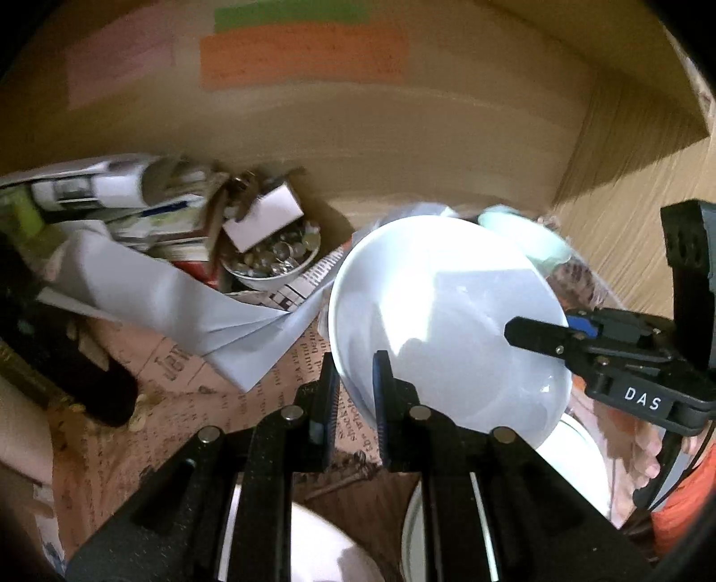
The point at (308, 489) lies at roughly 16.1 cm from the camera.
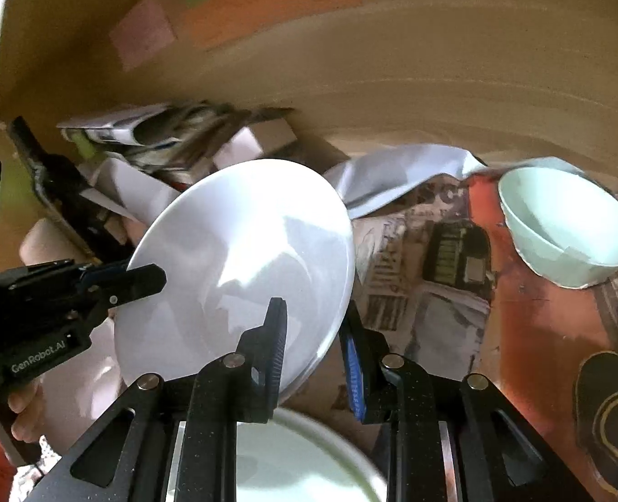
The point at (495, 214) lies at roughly 23.1 cm from the camera.
